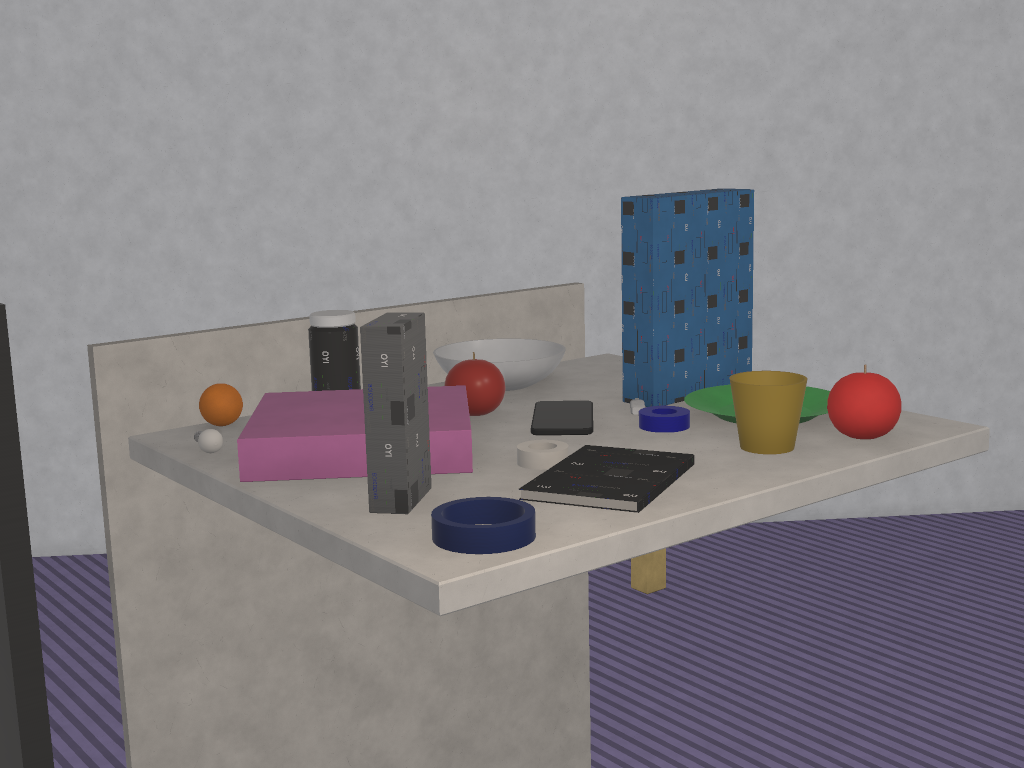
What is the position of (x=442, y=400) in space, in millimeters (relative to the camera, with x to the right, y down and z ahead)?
(-82, 20, 1533)

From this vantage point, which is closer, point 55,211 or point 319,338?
point 319,338

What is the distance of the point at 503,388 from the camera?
164.5 cm

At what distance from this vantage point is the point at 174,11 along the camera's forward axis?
362.9 centimetres

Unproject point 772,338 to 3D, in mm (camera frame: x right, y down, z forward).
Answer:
(793, -138, 3947)

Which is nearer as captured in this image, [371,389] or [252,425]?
[371,389]

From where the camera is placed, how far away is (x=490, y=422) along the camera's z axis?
1.621 m

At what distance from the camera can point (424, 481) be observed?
1312 mm

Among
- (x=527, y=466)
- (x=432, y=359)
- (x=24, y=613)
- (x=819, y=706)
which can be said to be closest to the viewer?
(x=24, y=613)

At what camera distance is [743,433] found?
144.9 centimetres

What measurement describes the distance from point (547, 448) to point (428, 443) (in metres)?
0.170

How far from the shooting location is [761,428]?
1430 millimetres

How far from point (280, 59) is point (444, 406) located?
8.009 feet

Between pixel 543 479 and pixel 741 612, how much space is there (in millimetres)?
2155

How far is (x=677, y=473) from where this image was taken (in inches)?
53.17

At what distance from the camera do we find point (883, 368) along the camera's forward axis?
3993mm

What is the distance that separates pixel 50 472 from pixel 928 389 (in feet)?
8.797
